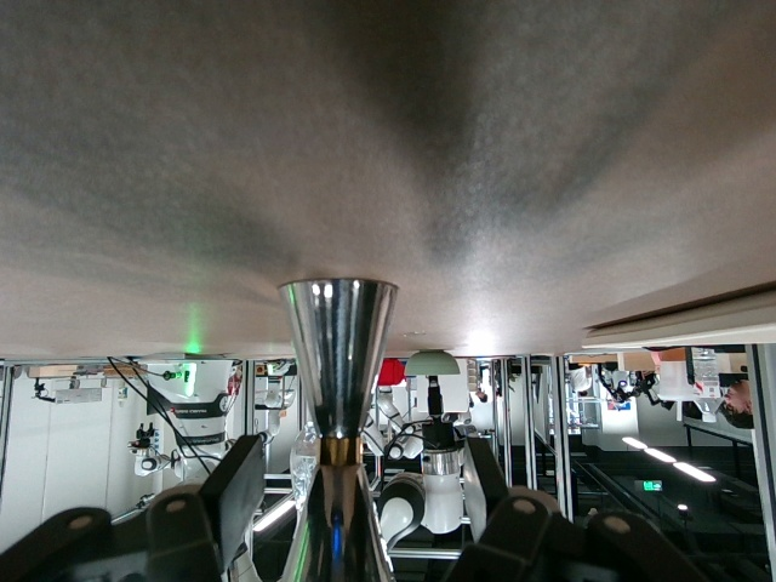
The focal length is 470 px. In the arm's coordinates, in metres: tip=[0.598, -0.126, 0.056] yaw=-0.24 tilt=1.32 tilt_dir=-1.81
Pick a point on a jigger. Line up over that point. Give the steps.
Jigger: at (336, 352)
Spot straight below the gripper: (357, 324)
Gap right in the picture ≈ -0.005 m
Gap up in the picture ≈ 0.028 m, ignoring height (the point only appears below the landing spot because of the viewpoint)
Picture right, in the arm's axes = (cos(yaw), sin(yaw)) = (cos(-0.24), sin(-0.24)) = (0.971, -0.238)
Picture up, in the arm's axes = (-sin(yaw), cos(yaw)) = (0.238, 0.971)
Move = gap right × picture right + gap up × picture up = -0.005 × (0.971, -0.238) + 0.028 × (0.238, 0.971) = (0.002, 0.028) m
New position = tip + move = (0.598, -0.126) + (0.002, 0.028) = (0.600, -0.098) m
Length of the move = √(0.002² + 0.028²) = 0.028 m
Already lined up (within 0.02 m)? 0.028 ≥ 0.02, so no
